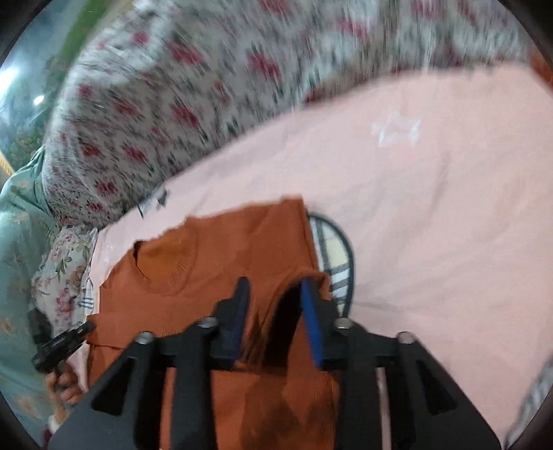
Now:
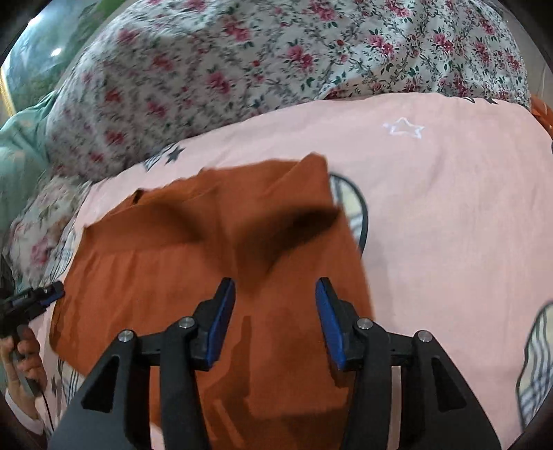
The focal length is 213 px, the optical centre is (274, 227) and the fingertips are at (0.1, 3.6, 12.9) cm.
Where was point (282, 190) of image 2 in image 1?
[260, 243]
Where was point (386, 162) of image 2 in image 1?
[378, 182]
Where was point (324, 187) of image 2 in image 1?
[301, 237]
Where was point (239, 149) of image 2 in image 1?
[219, 187]
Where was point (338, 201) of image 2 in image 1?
[321, 251]
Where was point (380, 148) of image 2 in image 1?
[369, 164]
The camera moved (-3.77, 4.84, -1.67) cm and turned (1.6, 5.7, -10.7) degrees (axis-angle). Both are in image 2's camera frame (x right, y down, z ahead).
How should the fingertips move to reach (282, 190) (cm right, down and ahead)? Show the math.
Same point in image 1: (260, 243)
Lens distortion: small
Corrected for the turn = (260, 243) rotated by (-1.6, -5.7, 10.7) degrees = (235, 244)
Shift in y = 244 - 190 = 54 px
Pixels from centre = 244 - 227 = 17 px
Depth = (focal length * move down - pixels from centre * move ahead) / shift = (213 * 4.84 - 17 * (-1.67)) / 54 = (1030.92 - (-28.39)) / 54 = 1059.31 / 54 = 19.6 cm
Right of the camera = (x - centre x) * depth / focal length = (282 - 274) * 19.6 / 213 = 0.7 cm
Down from the camera = (y - centre y) * depth / focal length = (190 - 227) * 19.6 / 213 = -3.4 cm
From the fingertips = (right, down, depth) - fingertips = (0.7, -3.4, 19.6) - (0.1, 3.6, 12.9) = (0.6, -7.0, 6.7) cm
Between the fingers? no
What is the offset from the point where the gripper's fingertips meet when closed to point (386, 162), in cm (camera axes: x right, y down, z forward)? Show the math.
Same point in image 1: (378, 182)
Lens distortion: too large to triangulate
Depth by eye: about 18.7 cm
Right of the camera: about 11.4 cm
Down from the camera: about -6.6 cm
From the fingertips = (right, down, depth) - fingertips = (11.4, -6.6, 18.7) - (0.1, 3.6, 12.9) = (11.3, -10.2, 5.8) cm
Between the fingers? no
